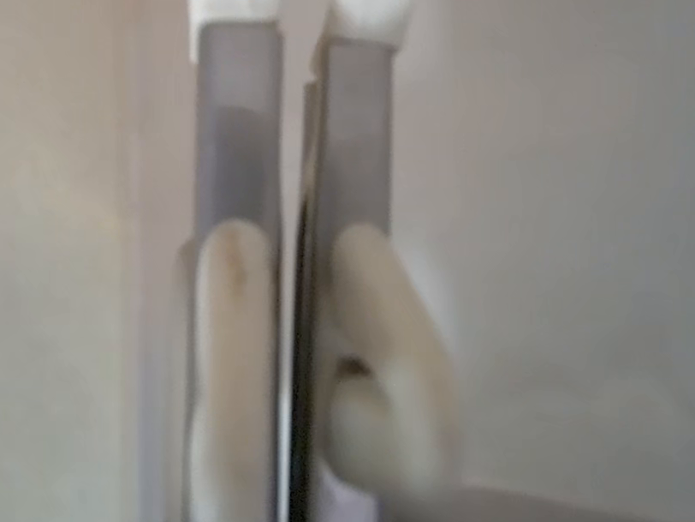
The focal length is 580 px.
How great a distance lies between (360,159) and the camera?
0.209 feet

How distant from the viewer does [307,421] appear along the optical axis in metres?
0.061

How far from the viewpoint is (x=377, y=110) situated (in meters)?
0.064

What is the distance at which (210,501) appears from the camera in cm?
5.6

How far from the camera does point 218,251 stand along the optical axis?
0.057m

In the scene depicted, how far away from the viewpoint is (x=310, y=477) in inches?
2.38

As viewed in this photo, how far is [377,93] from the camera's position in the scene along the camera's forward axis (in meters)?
0.064
